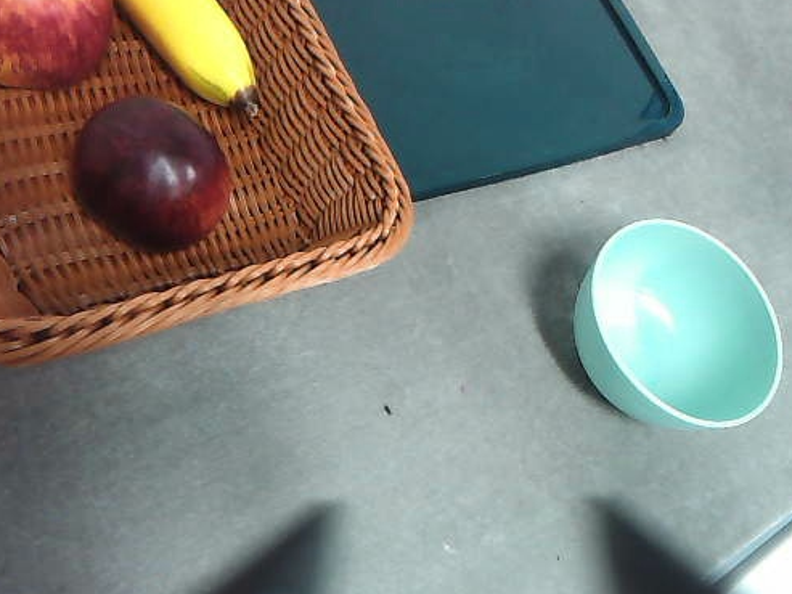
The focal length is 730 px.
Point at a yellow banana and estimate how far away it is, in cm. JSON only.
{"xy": [183, 23], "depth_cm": 34.1}
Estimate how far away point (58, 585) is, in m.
0.280
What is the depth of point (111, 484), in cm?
30.0
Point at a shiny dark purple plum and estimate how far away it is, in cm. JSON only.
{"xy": [151, 170], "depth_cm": 29.0}
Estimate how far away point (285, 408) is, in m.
0.340
